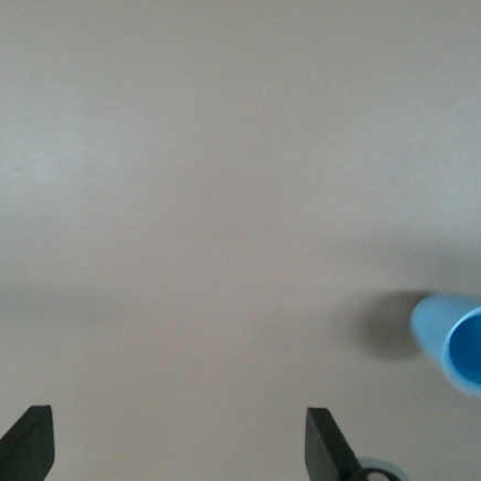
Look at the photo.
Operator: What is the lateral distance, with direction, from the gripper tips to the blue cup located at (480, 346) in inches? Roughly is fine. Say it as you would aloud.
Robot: right by eleven inches
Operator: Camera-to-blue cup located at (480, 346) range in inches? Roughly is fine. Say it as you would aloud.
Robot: sixteen inches
